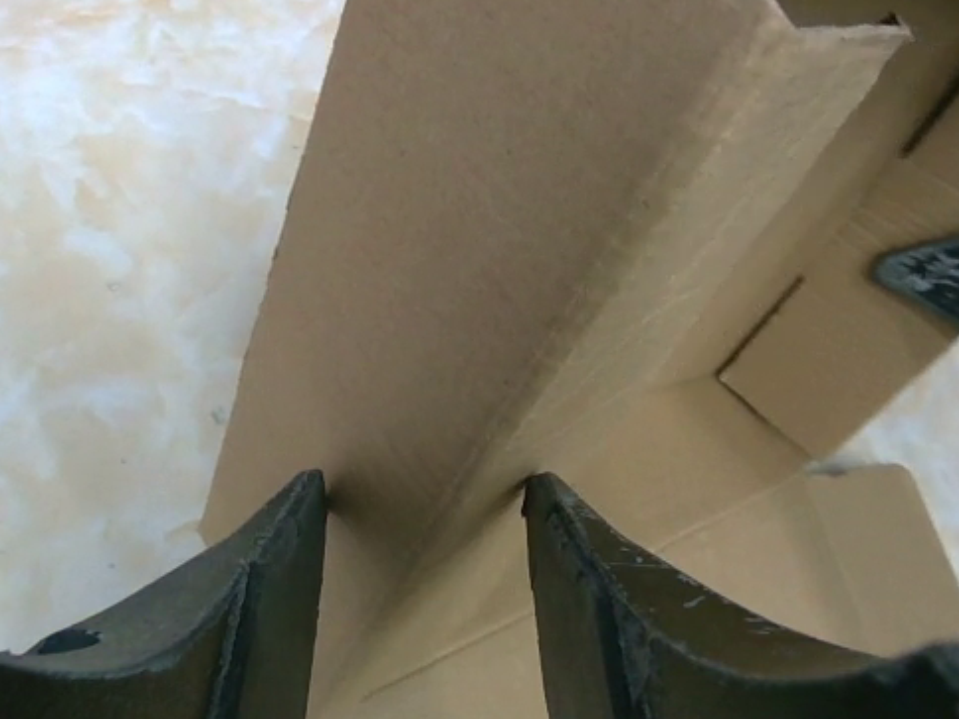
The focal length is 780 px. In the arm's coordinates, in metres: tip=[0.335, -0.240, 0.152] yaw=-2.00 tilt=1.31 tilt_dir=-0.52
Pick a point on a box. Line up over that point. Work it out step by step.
Box: pixel (615, 161)
Going straight down, the gripper lands at: (435, 495)
Offset right in the picture ≈ 0.002 m
Offset up in the picture ≈ 0.023 m
Picture right, in the arm's axes = (cos(yaw), sin(yaw)) = (cos(-2.00), sin(-2.00)) = (-0.416, -0.909)
Picture up, in the arm's axes = (-sin(yaw), cos(yaw)) = (0.909, -0.416)
Move = offset right × picture right + offset up × picture up = 0.002 × (-0.416, -0.909) + 0.023 × (0.909, -0.416) = (0.020, -0.011) m
New position = tip + move = (0.335, -0.240) + (0.020, -0.011) = (0.355, -0.251) m
Length of the move = √(0.020² + (-0.011)²) = 0.023 m
Lined up before moving (within 0.02 m)? 0.023 ≥ 0.02, so no
